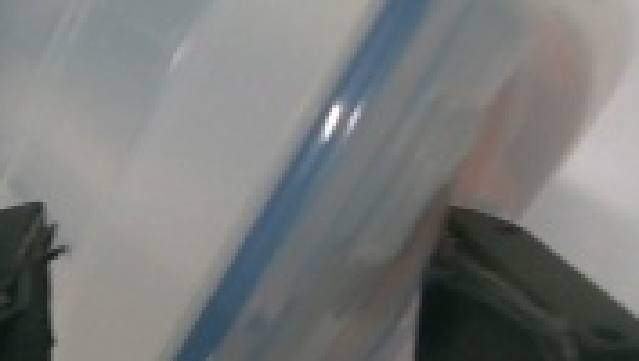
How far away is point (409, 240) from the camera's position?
0.097 meters

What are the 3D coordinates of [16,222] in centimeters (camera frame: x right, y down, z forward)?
(-3.7, 0.5, 9.1)

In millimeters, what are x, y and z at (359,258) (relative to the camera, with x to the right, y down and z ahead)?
(4, 9, 93)

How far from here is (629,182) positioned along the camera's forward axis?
0.169 m

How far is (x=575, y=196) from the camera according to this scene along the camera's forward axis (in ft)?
0.561

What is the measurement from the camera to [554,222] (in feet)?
0.557

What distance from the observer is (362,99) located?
0.273 ft

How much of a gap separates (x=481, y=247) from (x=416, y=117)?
0.055ft

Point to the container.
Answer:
[182, 19]

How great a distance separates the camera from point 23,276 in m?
0.082

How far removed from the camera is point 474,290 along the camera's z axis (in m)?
0.088

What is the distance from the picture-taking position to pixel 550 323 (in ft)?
0.255
